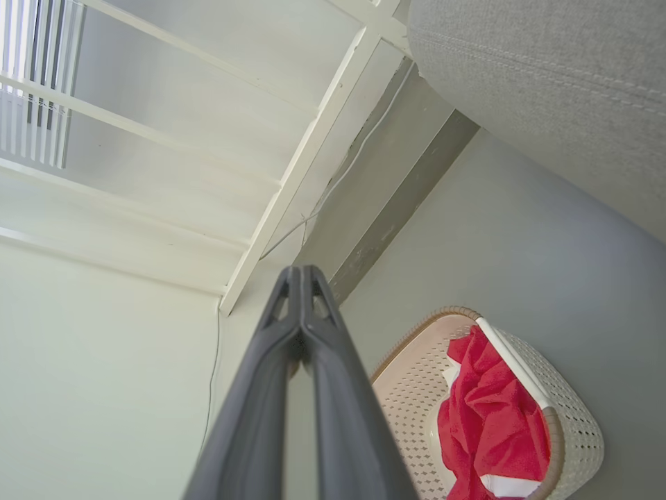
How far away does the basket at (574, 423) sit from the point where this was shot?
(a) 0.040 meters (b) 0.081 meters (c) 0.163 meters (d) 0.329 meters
(d)
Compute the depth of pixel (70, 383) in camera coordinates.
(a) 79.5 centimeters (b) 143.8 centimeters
(a)
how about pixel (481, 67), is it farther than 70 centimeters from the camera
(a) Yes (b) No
(b)
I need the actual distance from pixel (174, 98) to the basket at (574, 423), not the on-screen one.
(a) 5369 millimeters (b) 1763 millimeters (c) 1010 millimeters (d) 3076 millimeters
(c)
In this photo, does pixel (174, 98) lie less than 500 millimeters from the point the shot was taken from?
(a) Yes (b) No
(b)
